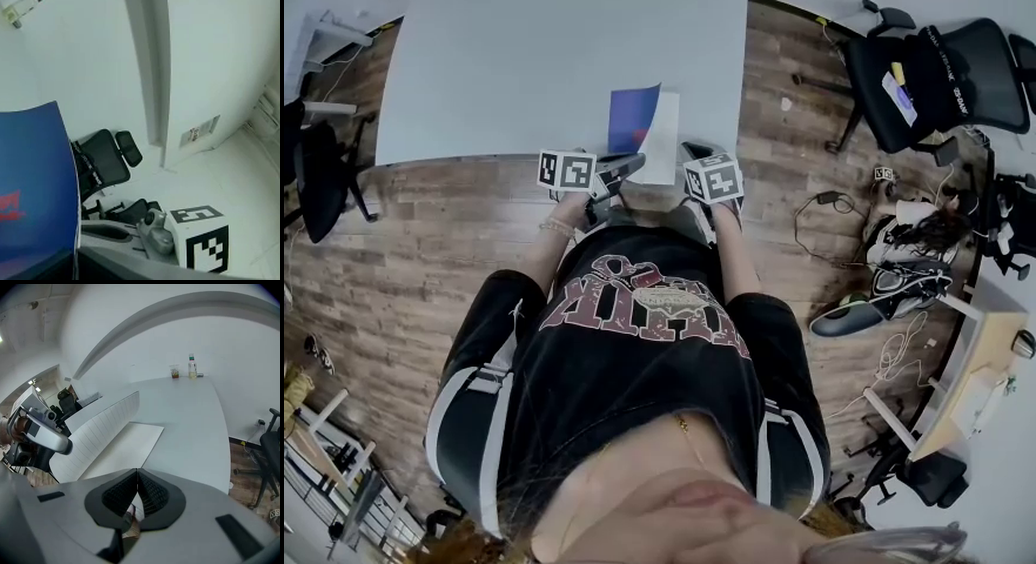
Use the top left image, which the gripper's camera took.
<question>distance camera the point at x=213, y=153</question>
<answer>It's about 303.9cm away.</answer>
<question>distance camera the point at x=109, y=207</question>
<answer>It's about 259.9cm away.</answer>
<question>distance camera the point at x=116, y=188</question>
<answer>It's about 273.0cm away.</answer>
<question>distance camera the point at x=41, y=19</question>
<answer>It's about 71.6cm away.</answer>
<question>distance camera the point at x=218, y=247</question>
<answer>It's about 16.3cm away.</answer>
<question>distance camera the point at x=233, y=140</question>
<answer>It's about 313.9cm away.</answer>
